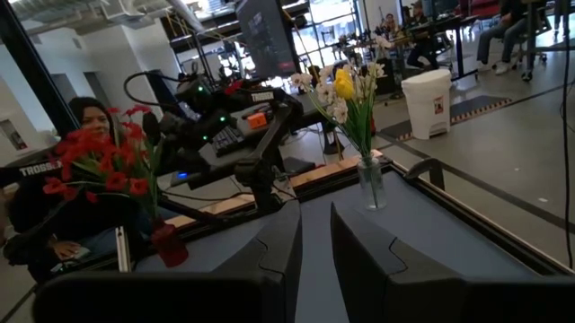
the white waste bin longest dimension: 63 centimetres
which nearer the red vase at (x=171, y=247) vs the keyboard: the red vase
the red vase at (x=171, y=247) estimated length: 12 centimetres
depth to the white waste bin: 279 centimetres
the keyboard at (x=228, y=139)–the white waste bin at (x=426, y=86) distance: 229 centimetres
